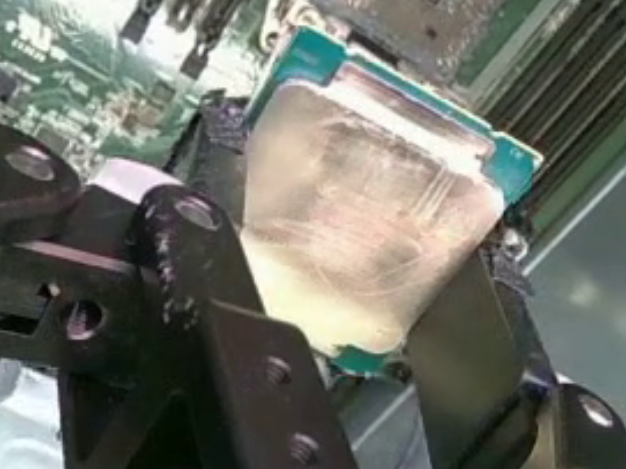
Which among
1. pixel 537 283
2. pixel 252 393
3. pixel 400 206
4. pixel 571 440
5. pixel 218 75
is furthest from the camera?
pixel 537 283

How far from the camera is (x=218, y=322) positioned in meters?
0.09

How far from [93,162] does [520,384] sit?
22.4 cm

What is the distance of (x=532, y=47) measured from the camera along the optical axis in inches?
11.60

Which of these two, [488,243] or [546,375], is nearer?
[546,375]

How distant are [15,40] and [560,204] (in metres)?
0.19

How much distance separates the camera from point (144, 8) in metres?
0.28

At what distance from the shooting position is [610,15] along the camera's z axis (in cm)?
28.8

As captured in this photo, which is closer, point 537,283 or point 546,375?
point 546,375

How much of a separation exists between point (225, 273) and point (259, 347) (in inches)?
0.67

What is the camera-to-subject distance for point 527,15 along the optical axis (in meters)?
0.29

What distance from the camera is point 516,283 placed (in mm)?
148

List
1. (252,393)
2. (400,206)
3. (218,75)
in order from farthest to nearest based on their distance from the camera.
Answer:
(218,75) → (400,206) → (252,393)

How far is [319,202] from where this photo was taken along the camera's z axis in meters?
0.15

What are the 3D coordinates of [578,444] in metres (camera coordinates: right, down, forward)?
(0.032, 0.025, 0.110)

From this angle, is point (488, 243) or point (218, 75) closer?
point (488, 243)

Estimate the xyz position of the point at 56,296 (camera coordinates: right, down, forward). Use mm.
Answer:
(-29, 7, 103)

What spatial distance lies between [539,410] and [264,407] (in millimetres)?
54

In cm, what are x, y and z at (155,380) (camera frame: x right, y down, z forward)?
(-1.6, 1.5, 9.3)

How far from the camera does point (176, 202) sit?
114 mm

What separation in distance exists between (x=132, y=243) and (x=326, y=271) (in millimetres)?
48

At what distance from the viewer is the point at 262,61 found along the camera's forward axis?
0.978 ft

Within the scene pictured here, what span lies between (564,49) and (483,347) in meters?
0.18
